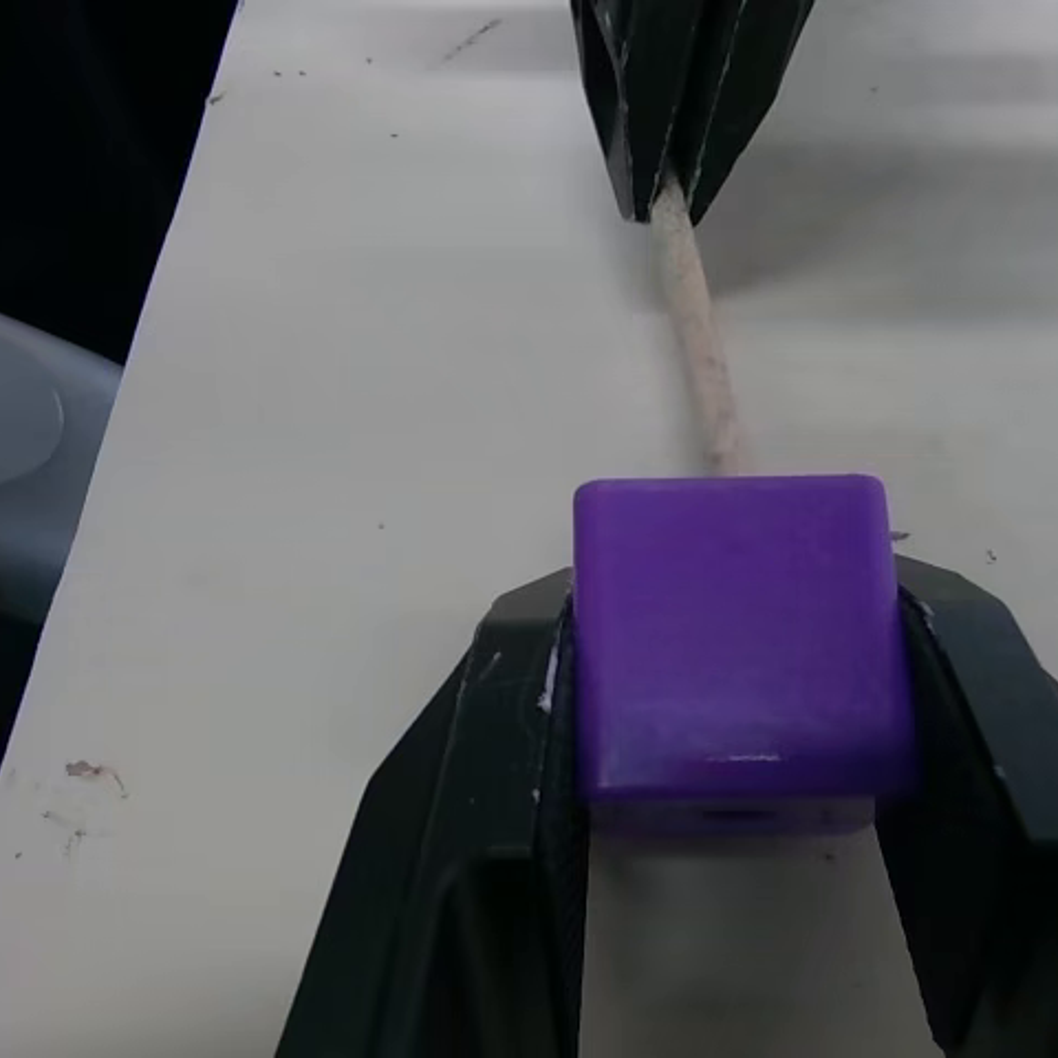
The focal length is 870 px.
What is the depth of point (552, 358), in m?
0.121
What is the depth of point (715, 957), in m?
0.085
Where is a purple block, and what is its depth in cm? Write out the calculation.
Position in the image: (737, 633)
Edge pixels: (575, 659), (902, 651)
Apparent size = √((902 − 575)² + (659 − 651)²) = 327 px
Real size ≈ 2.8 cm
Distance from the camera = focal length × real size / apparent size = 870 × 2.8 / 327 = 7.4 cm
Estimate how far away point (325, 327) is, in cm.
12.6
